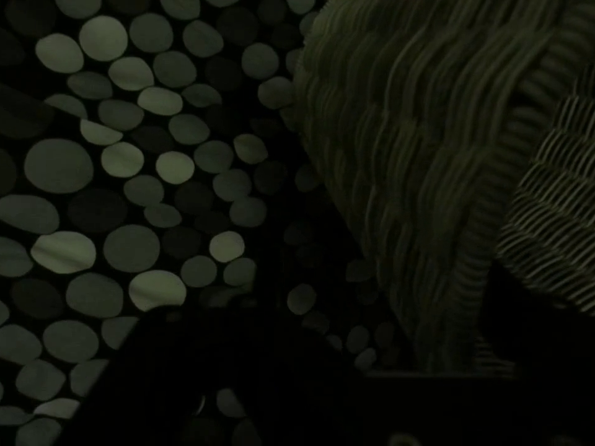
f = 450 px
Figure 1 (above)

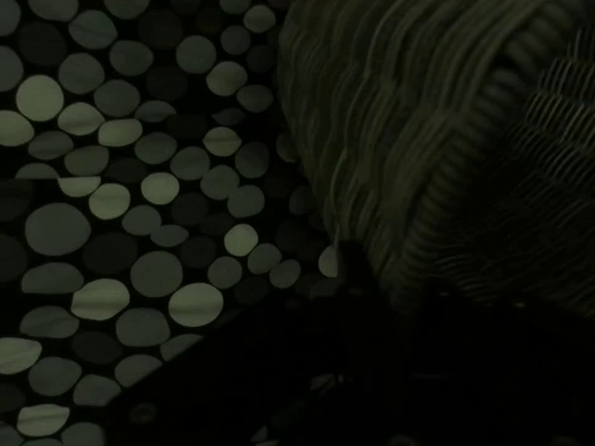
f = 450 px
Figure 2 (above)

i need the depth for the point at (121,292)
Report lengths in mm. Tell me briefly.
Measured from the camera, the point at (121,292) is 379 millimeters away.
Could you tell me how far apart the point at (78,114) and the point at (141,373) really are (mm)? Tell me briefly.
The estimated distance from the point at (141,373) to the point at (78,114) is 232 millimeters.
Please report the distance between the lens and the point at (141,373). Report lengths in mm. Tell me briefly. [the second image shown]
In camera coordinates, the point at (141,373) has a depth of 410 millimeters.
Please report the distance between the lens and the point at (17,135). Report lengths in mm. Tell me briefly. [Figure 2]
The camera sees the point at (17,135) at a depth of 316 millimeters.
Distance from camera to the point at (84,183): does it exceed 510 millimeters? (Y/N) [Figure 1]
N
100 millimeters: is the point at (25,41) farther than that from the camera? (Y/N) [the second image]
Y
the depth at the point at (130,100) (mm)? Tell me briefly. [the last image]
The camera is separated from the point at (130,100) by 328 millimeters.
